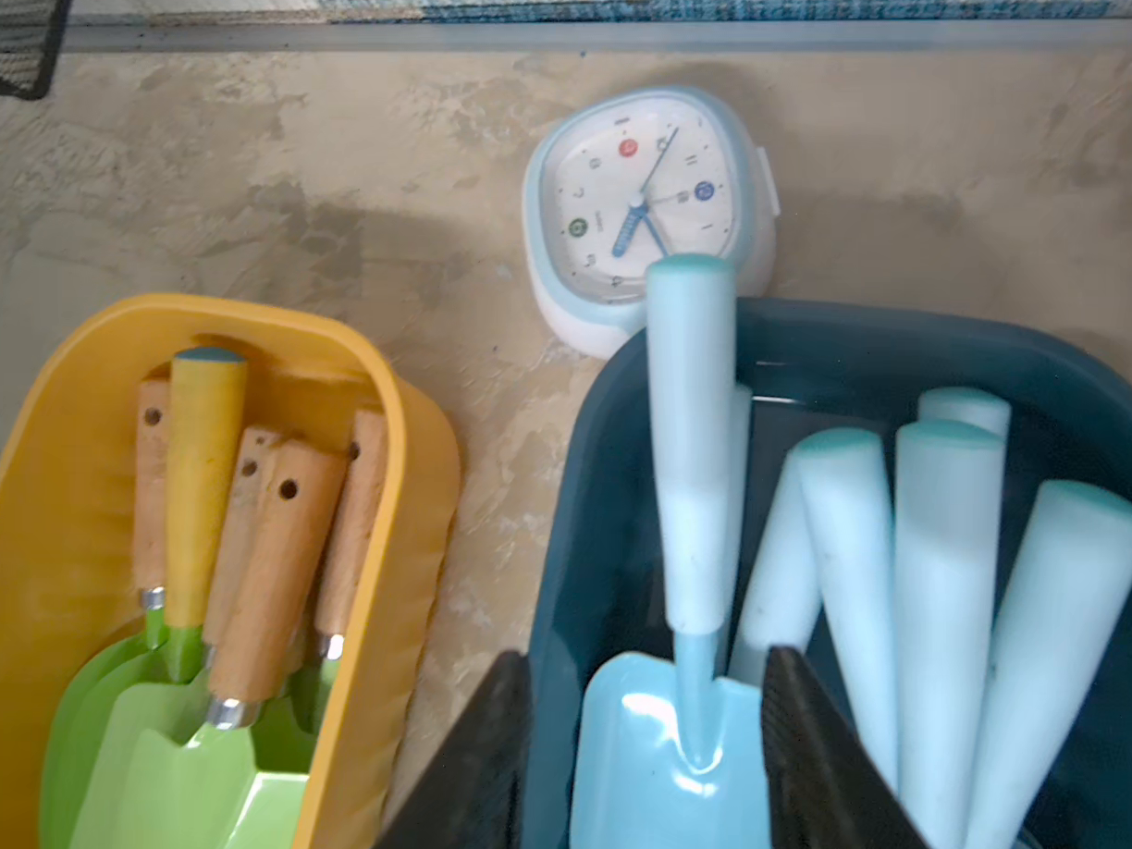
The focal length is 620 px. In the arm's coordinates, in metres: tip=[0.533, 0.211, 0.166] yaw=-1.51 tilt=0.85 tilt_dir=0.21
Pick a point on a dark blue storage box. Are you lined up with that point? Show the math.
Dark blue storage box: at (1131, 817)
Spot straight below the gripper: (698, 654)
Error right in the picture ≈ 0.109 m
Error up in the picture ≈ -0.033 m
Picture right, in the arm's axes = (cos(yaw), sin(yaw)) = (cos(-1.51), sin(-1.51)) = (0.061, -0.998)
Picture up, in the arm's axes = (-sin(yaw), cos(yaw)) = (0.998, 0.061)
Move = error right × picture right + error up × picture up = 0.109 × (0.061, -0.998) + (-0.033) × (0.998, 0.061) = (-0.026, -0.111) m
Target = tip + move = (0.533, 0.211) + (-0.026, -0.111) = (0.507, 0.100) m
Distance to move = √((-0.026)² + (-0.111)²) = 0.114 m
Lined up (within 0.02 m)? 0.114 ≥ 0.02, so no
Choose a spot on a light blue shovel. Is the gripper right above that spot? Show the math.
Light blue shovel: at (669, 831)
Spot straight below the gripper: (698, 654)
Error right in the picture ≈ -0.011 m
Error up in the picture ≈ -0.046 m
Picture right, in the arm's axes = (cos(yaw), sin(yaw)) = (cos(-1.51), sin(-1.51)) = (0.061, -0.998)
Picture up, in the arm's axes = (-sin(yaw), cos(yaw)) = (0.998, 0.061)
Move = error right × picture right + error up × picture up = -0.011 × (0.061, -0.998) + (-0.046) × (0.998, 0.061) = (-0.047, 0.008) m
Target = tip + move = (0.533, 0.211) + (-0.047, 0.008) = (0.486, 0.219) m
Distance to move = √((-0.047)² + 0.008²) = 0.048 m
Lined up (within 0.02 m)? 0.048 ≥ 0.02, so no
